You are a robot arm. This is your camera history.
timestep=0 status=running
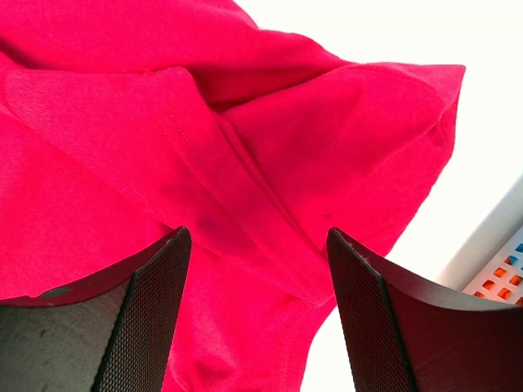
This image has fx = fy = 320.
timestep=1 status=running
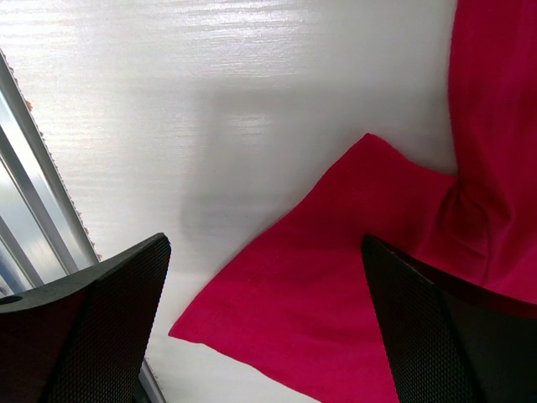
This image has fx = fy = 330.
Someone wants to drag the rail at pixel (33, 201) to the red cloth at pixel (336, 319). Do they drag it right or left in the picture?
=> right
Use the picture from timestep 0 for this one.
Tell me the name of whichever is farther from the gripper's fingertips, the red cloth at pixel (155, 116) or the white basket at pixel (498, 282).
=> the white basket
